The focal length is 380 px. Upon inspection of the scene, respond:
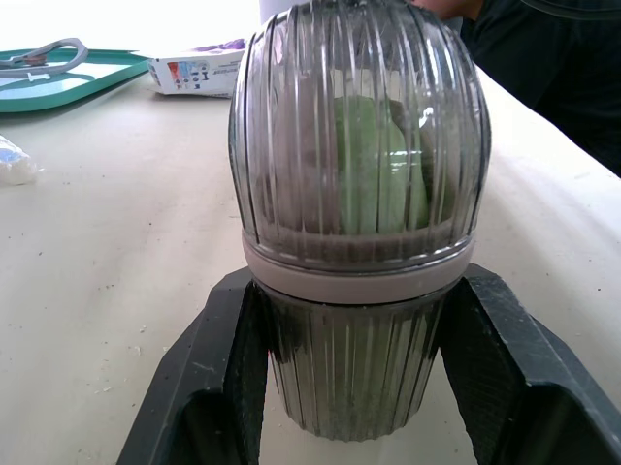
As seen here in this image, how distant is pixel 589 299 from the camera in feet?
0.53

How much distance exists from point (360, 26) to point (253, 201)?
0.03 metres

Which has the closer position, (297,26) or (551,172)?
(297,26)

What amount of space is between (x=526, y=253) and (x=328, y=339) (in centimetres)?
15.5

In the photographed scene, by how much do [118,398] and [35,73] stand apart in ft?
1.46

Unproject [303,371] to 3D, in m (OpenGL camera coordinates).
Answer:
(-0.002, -0.030, -0.081)

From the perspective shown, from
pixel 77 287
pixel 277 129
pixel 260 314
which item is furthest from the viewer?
pixel 77 287

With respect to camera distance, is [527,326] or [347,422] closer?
[527,326]

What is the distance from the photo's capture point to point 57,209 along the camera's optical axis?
0.22 meters

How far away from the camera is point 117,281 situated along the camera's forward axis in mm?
171

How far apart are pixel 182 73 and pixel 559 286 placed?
36.4cm

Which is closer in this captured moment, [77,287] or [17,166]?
[77,287]

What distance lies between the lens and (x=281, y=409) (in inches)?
4.44

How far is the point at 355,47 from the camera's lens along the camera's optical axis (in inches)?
2.45

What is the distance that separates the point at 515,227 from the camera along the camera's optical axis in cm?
20.7

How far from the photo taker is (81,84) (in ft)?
1.24

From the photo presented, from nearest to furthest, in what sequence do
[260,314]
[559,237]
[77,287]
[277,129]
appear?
1. [277,129]
2. [260,314]
3. [77,287]
4. [559,237]

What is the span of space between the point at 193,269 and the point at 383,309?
0.428 ft

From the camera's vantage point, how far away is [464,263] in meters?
0.07

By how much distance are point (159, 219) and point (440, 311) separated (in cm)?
17.8

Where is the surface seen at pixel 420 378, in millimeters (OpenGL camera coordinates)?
(25, -33, -87)

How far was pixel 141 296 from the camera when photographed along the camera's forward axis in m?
0.16

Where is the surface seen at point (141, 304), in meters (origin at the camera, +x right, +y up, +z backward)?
(-0.072, -0.030, -0.159)
